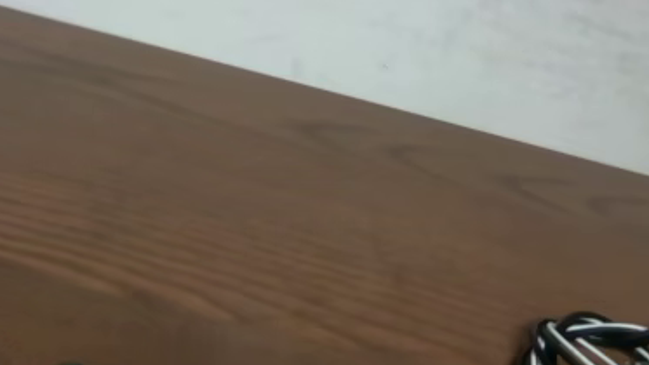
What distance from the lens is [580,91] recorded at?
1.918 ft

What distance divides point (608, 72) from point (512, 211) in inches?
8.19

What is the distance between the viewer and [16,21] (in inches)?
23.03

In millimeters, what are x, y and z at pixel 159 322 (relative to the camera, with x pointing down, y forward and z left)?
(75, 304, 87)

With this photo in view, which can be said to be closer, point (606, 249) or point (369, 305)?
point (369, 305)

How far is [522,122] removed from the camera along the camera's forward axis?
0.609m

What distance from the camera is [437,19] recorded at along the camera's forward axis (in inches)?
22.24

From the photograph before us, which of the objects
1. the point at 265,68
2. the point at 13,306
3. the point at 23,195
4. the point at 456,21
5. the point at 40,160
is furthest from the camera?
the point at 265,68

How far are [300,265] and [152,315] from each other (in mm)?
99

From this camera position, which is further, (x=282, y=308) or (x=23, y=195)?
(x=23, y=195)

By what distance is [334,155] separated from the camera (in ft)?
1.638

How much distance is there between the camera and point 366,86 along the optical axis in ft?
1.999

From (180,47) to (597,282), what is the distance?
466 mm

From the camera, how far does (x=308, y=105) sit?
0.574m

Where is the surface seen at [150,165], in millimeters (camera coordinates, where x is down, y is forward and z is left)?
(-12, 424, 127)

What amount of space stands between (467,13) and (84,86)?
0.364 m

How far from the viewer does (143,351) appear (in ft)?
0.940

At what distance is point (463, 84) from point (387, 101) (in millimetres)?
84

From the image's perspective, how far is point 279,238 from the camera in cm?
38.6

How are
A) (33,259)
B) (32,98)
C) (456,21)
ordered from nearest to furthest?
1. (33,259)
2. (32,98)
3. (456,21)

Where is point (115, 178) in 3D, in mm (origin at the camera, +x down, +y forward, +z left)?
(-3, 402, 144)

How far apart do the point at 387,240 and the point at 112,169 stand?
0.202 metres
